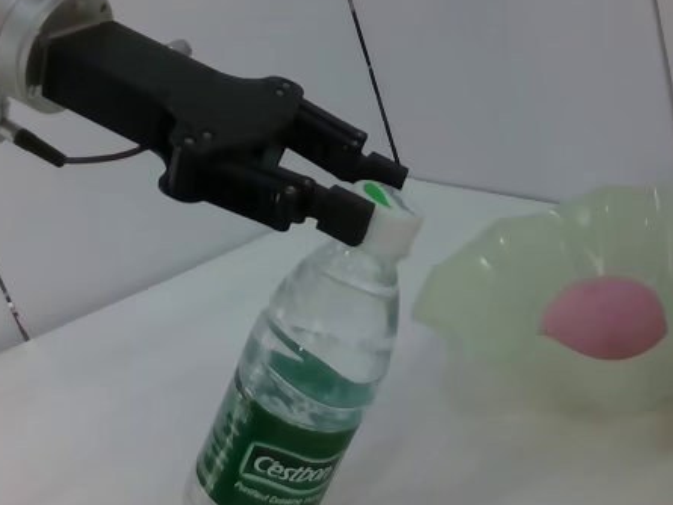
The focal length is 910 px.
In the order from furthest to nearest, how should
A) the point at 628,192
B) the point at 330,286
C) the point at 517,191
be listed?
the point at 517,191 > the point at 628,192 > the point at 330,286

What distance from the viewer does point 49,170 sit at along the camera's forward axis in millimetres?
848

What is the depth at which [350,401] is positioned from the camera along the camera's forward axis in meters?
0.373

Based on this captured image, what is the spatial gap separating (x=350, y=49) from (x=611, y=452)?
0.605 m

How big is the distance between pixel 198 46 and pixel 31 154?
18.1cm

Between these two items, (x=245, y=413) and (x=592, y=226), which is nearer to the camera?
(x=245, y=413)

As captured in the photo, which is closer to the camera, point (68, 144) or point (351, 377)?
point (351, 377)

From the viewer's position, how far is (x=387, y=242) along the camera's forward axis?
1.176 ft

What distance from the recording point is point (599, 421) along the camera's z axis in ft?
1.483

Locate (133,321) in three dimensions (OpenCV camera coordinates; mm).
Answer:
(-175, 59, 817)

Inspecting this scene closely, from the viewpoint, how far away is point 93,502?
1.761 feet

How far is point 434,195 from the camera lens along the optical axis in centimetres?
89.6

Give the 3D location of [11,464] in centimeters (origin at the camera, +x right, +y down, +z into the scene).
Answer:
(-20.8, 13.6, 61.6)

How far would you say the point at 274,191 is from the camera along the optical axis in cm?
34.7

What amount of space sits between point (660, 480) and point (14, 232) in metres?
0.633

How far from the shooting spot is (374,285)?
0.364m

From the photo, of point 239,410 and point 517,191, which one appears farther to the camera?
point 517,191

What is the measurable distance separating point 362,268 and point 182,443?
0.255 metres

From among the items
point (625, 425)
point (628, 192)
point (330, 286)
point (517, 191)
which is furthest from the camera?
point (517, 191)

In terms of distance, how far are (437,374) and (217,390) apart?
161mm

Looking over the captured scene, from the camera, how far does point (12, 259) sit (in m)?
0.851

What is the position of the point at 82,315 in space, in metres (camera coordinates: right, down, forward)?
(-0.237, 0.058, 0.886)

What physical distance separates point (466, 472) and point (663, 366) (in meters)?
0.107
